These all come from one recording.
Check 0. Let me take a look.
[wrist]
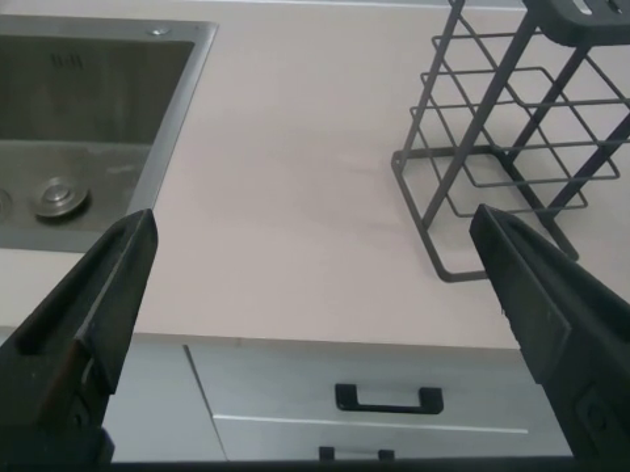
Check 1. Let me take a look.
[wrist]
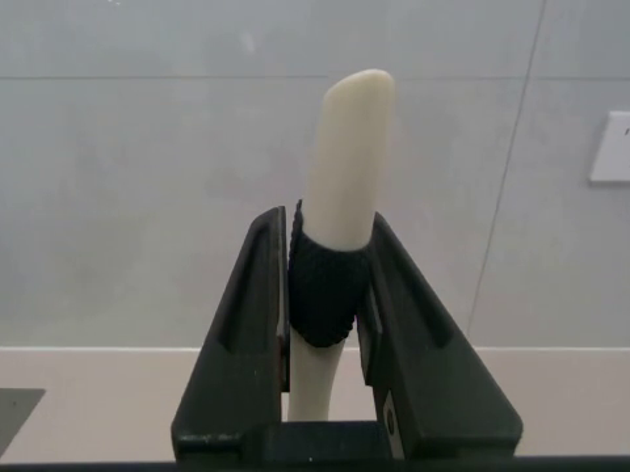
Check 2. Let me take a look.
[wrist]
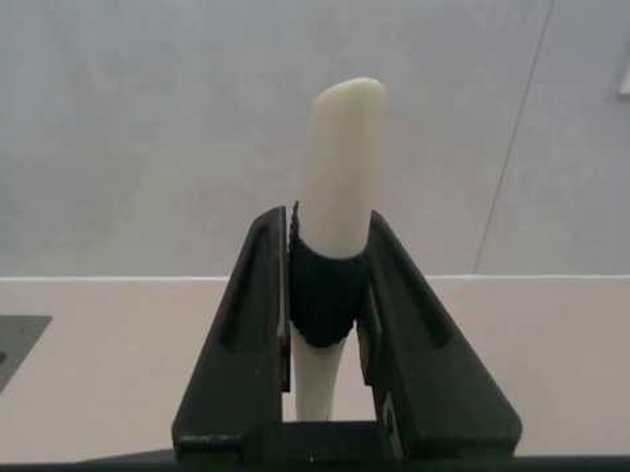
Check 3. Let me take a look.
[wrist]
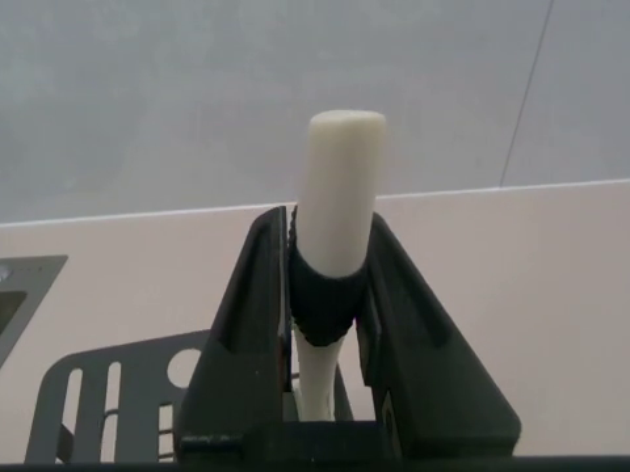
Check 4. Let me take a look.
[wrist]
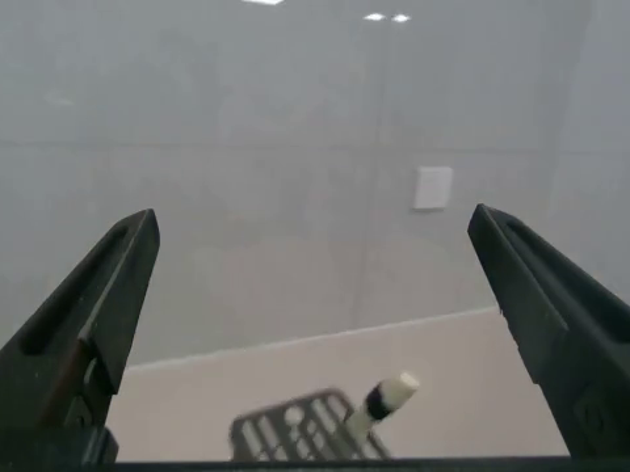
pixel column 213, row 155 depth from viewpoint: 64.9 centimeters.
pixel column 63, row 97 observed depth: 53.7 centimeters.
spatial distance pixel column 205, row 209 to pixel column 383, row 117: 35.0 centimeters.
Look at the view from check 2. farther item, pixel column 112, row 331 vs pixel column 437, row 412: Pixel column 112, row 331.
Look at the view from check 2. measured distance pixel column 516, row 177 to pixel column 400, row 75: 20.9 centimeters.
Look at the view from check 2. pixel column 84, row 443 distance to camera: 36.1 centimeters.
